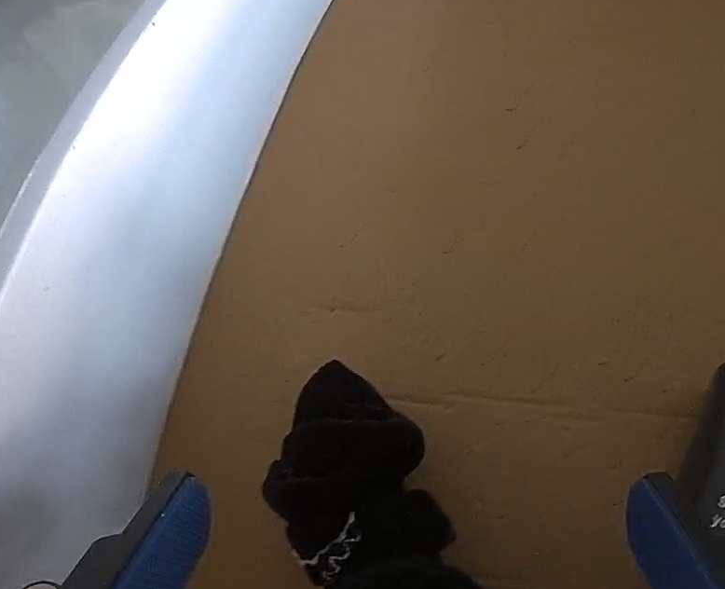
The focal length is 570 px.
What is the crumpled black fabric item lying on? It is lying on a flat brown surface that looks like cardboard.
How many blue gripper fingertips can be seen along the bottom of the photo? Two
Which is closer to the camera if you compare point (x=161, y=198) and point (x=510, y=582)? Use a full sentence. Between point (x=161, y=198) and point (x=510, y=582), the one closer to the camera is point (x=510, y=582).
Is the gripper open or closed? Open
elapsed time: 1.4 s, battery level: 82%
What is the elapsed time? 1.4 s
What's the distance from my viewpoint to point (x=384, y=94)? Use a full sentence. From where the picture was taken, point (x=384, y=94) is about 0.265 metres away.
